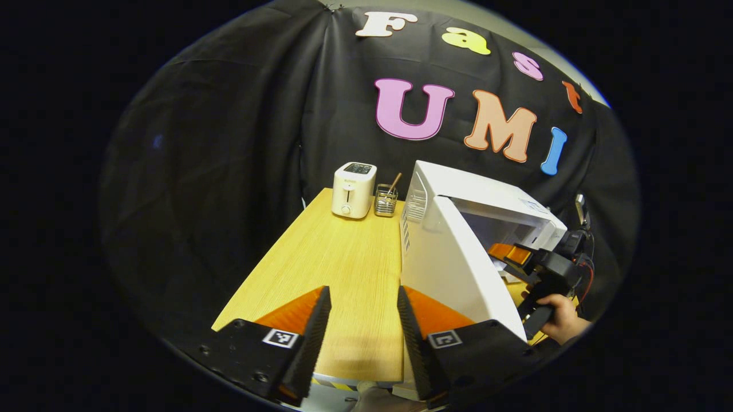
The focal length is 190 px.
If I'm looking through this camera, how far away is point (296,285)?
32.8 cm
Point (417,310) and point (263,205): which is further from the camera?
point (263,205)
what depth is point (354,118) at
68.8 cm
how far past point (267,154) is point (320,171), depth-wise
20.4 cm
